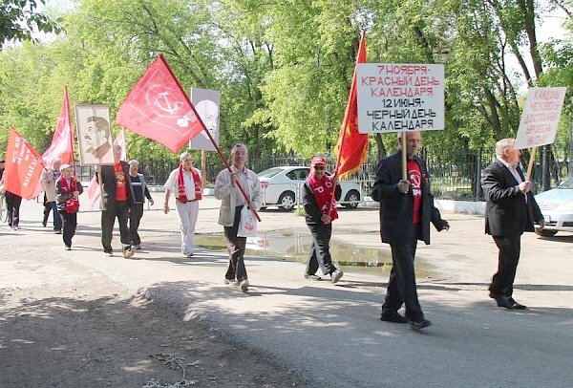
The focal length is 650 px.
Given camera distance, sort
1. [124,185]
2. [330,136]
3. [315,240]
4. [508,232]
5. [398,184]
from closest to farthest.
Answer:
[398,184] → [508,232] → [315,240] → [124,185] → [330,136]

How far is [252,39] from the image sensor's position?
1507 inches

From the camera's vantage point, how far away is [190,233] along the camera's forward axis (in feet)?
37.4

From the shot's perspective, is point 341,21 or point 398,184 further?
point 341,21

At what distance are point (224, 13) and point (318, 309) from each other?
3261 cm

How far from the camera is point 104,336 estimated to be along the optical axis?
649 cm

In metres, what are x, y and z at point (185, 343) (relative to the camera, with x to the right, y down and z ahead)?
(-0.94, 1.40, 6.13)

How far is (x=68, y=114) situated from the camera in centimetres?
1352

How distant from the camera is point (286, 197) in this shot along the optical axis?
22266mm

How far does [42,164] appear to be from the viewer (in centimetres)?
1590

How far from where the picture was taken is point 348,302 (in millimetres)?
7496

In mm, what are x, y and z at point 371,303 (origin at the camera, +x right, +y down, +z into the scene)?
(974, 1246, 7457)

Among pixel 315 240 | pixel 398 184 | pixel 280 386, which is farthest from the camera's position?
pixel 315 240

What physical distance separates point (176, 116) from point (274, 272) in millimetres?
2700

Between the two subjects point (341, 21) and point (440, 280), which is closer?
point (440, 280)

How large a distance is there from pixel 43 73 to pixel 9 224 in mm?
43424

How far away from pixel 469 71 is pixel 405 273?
50.5ft

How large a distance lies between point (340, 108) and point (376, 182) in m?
19.5

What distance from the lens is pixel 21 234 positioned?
1533 centimetres

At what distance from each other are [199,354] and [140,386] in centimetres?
89

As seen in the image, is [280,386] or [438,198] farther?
[438,198]

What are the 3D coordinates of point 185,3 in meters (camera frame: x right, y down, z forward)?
(-5.68, -10.73, 36.88)

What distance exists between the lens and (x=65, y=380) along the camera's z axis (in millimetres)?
5098
